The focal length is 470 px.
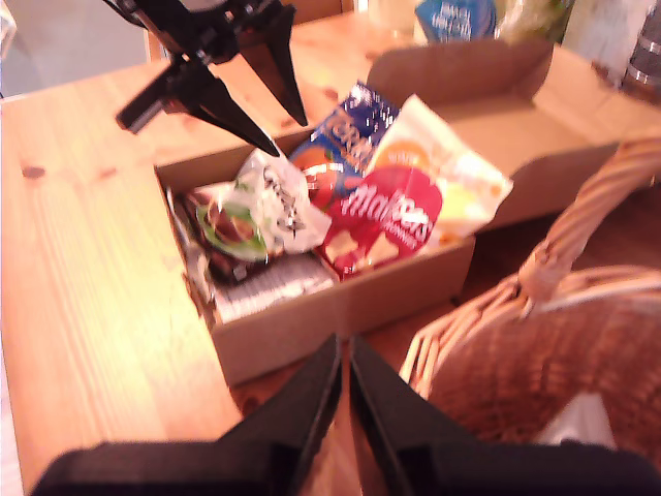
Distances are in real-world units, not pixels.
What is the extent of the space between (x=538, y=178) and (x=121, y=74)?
636 millimetres

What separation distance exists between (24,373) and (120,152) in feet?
0.973

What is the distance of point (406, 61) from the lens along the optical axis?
0.461 metres

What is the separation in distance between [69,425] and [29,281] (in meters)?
0.160

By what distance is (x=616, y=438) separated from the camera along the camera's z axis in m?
0.291

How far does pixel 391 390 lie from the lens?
0.317 feet

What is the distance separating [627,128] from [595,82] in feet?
0.215

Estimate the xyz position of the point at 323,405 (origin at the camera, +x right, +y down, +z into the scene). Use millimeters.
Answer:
(-3, 30, 92)

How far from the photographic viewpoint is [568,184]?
1.166 feet

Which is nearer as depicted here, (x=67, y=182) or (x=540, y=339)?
(x=540, y=339)

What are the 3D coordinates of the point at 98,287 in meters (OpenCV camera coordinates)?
(-0.209, 0.032, 0.410)

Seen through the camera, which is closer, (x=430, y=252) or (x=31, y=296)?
(x=430, y=252)

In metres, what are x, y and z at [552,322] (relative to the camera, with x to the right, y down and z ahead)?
(0.115, 0.039, 0.251)

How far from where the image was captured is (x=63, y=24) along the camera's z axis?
5.006ft

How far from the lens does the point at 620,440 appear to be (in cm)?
29.0

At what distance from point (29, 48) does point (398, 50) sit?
156.4 cm

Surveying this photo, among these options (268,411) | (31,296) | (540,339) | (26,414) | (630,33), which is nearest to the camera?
(268,411)

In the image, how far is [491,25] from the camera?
568 millimetres

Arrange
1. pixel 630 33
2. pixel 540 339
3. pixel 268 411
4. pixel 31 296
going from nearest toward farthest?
pixel 268 411 < pixel 540 339 < pixel 31 296 < pixel 630 33

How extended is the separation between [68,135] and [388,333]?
0.485m

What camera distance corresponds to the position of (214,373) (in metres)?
0.347

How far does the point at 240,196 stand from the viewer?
41.7 cm

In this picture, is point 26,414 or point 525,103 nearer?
point 26,414
